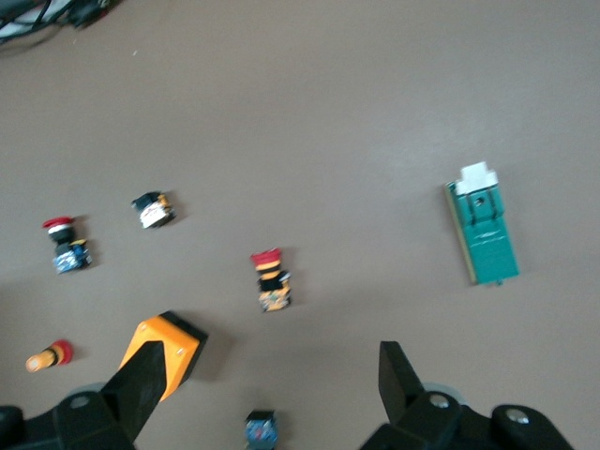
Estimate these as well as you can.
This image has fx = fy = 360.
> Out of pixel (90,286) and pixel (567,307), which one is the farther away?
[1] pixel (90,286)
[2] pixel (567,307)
[1]
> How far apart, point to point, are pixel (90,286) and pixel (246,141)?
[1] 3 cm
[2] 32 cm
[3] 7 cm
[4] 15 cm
[2]
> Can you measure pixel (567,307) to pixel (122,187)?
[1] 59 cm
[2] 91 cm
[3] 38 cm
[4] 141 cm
[1]
